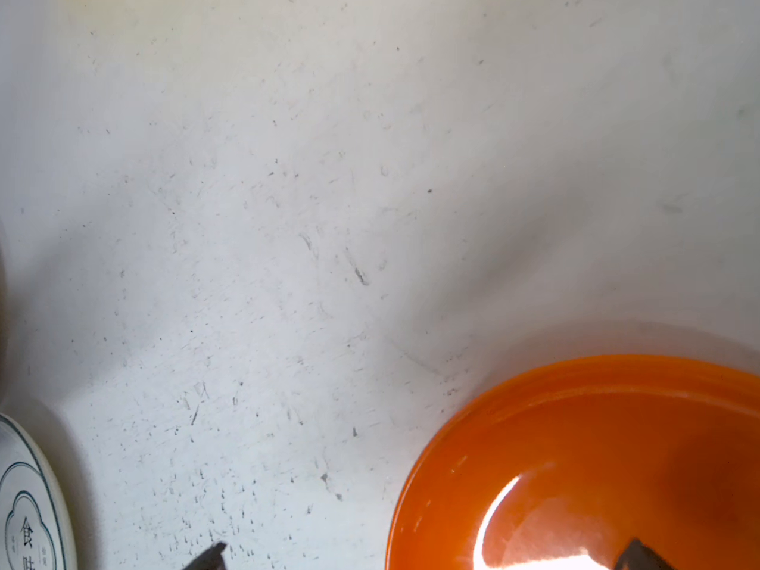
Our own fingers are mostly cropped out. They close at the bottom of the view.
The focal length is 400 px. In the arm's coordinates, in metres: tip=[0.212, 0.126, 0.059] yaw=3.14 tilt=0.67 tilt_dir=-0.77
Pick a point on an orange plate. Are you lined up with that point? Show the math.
Orange plate: at (694, 512)
Spot straight below the gripper: (489, 498)
Error right in the picture ≈ 0.056 m
Error up in the picture ≈ 0.006 m (as if seen from straight overhead; perspective puts the point's pixel below the landing spot)
Picture right, in the arm's axes = (cos(yaw), sin(yaw)) = (cos(3.14), sin(3.14)) = (-1.000, 0.002)
Picture up, in the arm's axes = (-sin(yaw), cos(yaw)) = (-0.002, -1.000)
Move = error right × picture right + error up × picture up = 0.056 × (-1.000, 0.002) + 0.006 × (-0.002, -1.000) = (-0.056, -0.006) m
Target = tip + move = (0.212, 0.126) + (-0.056, -0.006) = (0.156, 0.120) m
Distance to move = √((-0.056)² + (-0.006)²) = 0.056 m
Lined up (within 0.02 m)? 0.056 ≥ 0.02, so no
